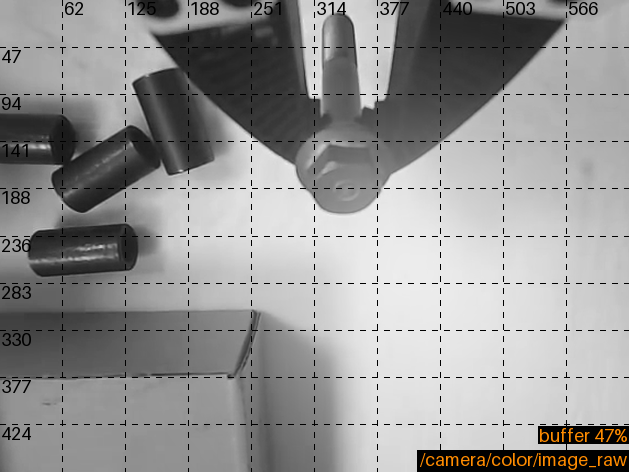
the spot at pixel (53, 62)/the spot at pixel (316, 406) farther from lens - the spot at pixel (316, 406)
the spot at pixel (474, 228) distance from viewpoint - 196 mm
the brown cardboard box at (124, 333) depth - 188 mm
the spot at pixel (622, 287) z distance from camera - 203 mm
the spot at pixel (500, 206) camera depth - 194 mm
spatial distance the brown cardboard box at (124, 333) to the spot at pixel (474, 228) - 141 mm
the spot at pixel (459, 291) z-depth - 204 mm
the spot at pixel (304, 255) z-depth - 200 mm
